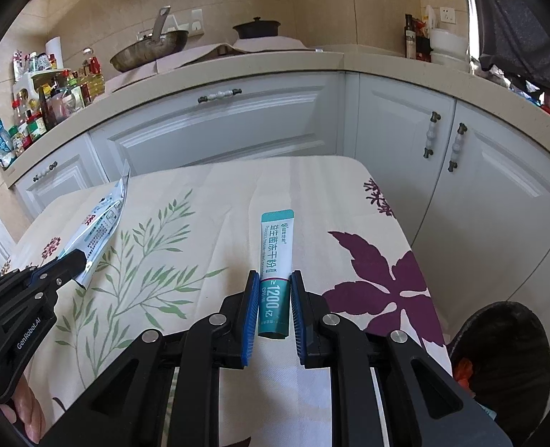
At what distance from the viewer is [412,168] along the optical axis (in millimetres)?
499

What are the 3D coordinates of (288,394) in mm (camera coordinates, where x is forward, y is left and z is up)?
(104, -8, -103)

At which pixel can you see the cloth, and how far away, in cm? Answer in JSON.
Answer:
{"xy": [189, 214], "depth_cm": 24.4}

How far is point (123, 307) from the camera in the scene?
0.507 ft

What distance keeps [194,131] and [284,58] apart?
325mm

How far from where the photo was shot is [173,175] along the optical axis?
0.33 metres

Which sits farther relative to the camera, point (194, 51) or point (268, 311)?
point (194, 51)

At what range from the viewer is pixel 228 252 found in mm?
196

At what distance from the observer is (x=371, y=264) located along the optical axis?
17.0 cm

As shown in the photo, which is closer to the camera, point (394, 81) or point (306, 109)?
point (394, 81)

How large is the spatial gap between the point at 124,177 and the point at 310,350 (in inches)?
8.49

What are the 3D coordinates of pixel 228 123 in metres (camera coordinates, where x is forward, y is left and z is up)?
(0.572, 0.131, 0.284)

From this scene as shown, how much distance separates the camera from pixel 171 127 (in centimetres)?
51.5

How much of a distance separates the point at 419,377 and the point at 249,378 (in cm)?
10.4

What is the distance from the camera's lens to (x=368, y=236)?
193 mm

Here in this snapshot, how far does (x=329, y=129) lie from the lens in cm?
70.3

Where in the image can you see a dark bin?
[504,354]

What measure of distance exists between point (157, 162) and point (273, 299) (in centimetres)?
60.5

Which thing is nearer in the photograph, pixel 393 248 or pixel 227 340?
pixel 227 340
